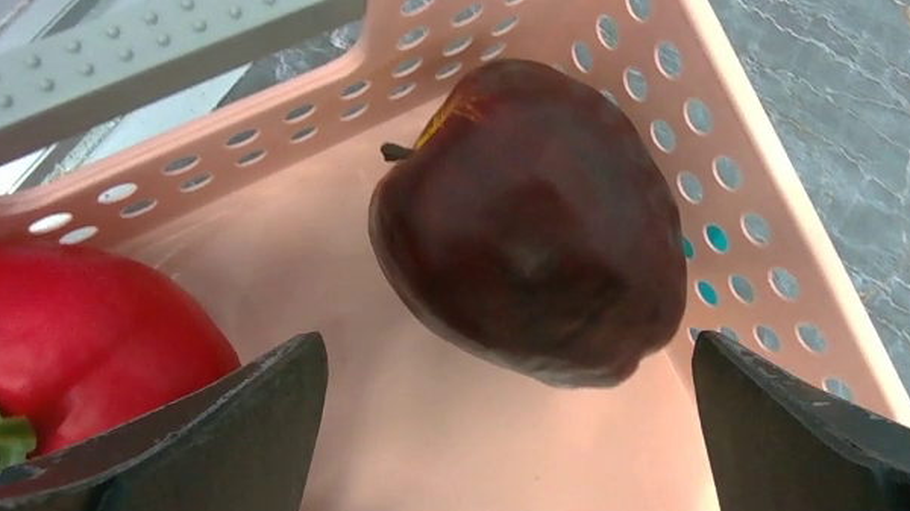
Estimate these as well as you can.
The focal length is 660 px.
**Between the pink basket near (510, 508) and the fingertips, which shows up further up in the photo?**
The fingertips.

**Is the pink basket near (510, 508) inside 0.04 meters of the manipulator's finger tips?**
No.

